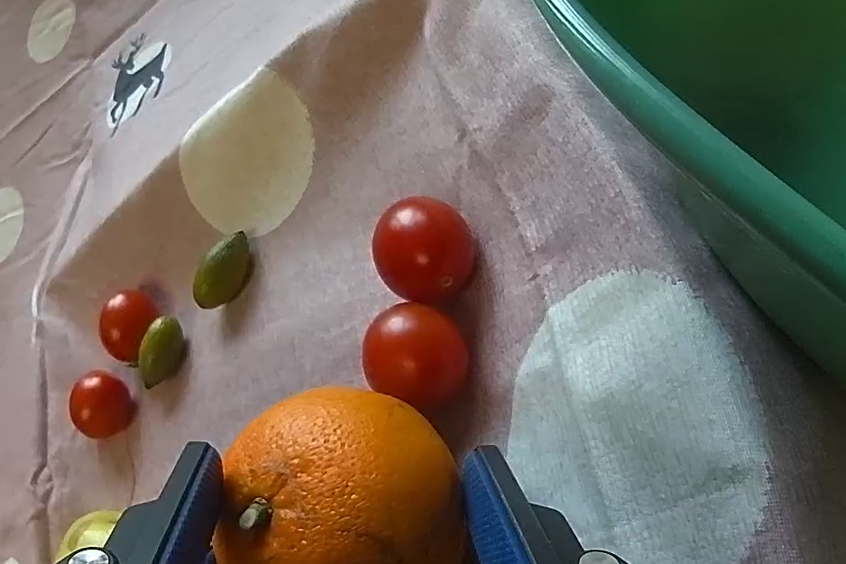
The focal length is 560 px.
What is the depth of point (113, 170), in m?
0.293
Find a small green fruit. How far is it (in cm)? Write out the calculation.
Location: (223, 272)
Endpoints: (195, 301), (250, 246)
Size in pixels = √((250 − 195)² + (301 − 246)²) = 78 px
Real size ≈ 3.1 cm
Depth = focal length × real size ÷ size in pixels = 560 × 3.1 ÷ 78 = 22.3 cm
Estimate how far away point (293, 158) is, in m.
0.208
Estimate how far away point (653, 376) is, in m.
0.088
